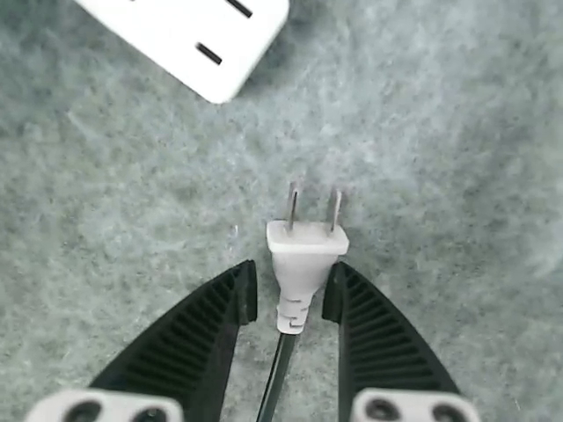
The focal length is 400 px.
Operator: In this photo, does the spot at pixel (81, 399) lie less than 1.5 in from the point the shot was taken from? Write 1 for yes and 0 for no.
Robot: 0
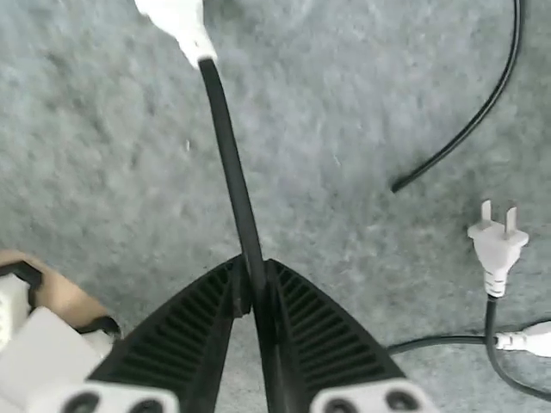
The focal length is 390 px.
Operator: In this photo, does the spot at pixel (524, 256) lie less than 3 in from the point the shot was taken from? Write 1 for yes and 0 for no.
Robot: 0
